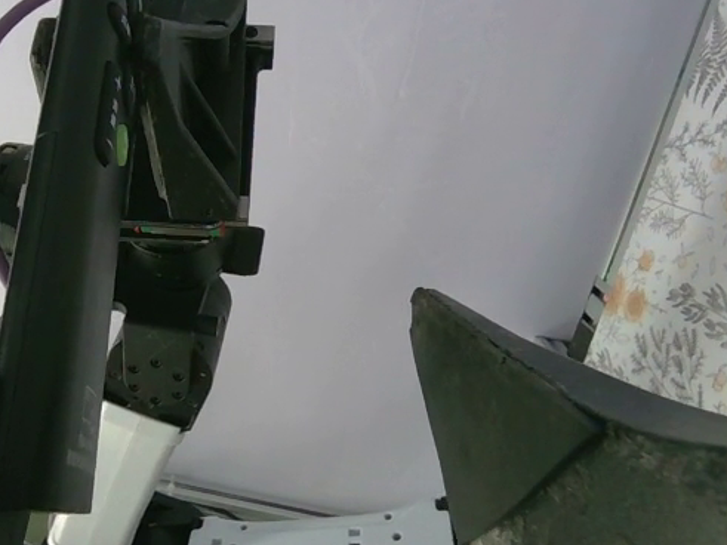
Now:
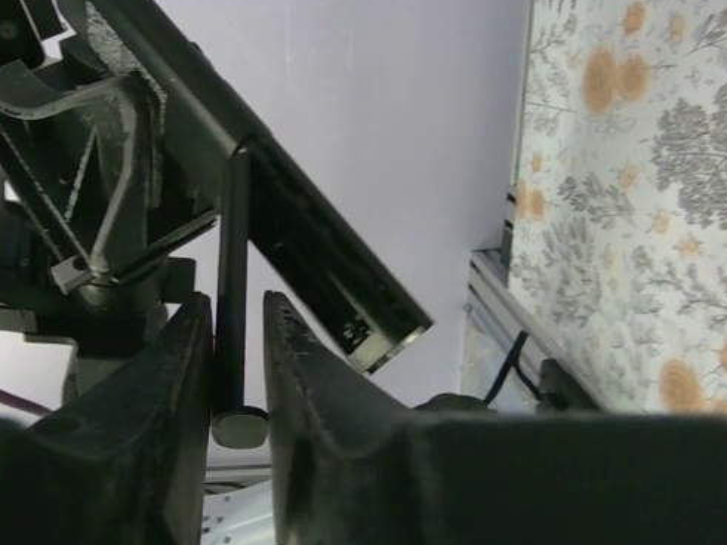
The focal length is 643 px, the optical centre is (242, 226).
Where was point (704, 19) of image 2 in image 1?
out of view
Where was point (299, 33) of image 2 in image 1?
[420, 71]
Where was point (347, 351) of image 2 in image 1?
moved
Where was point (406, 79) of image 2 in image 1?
[516, 144]
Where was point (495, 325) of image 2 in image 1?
hidden
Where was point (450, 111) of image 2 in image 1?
[553, 188]
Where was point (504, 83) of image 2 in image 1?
[615, 173]
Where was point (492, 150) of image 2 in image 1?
[585, 238]
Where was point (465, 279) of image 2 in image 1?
hidden
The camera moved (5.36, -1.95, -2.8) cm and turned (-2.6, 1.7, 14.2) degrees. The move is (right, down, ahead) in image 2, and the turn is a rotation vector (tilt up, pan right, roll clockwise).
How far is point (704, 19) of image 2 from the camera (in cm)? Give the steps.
Same point in image 1: out of view, so can't triangulate
Estimated depth ≈ 35.2 cm
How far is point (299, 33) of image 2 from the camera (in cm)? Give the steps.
Same point in image 1: (420, 71)
Lens distortion: small
With the camera's turn undone = (420, 71) rotated by (2.6, -1.7, -14.2) degrees = (355, 4)
Parallax in x = 355 - 299 = 56 px
Pixels from centre = 355 - 242 = 113 px
Depth = (focal length × move right - pixels from centre × move ahead) / parallax = (643 × 5.36 - 113 × (-2.8)) / 56 = (3446.48 - (-316.4)) / 56 = 3762.88 / 56 = 67.2 cm
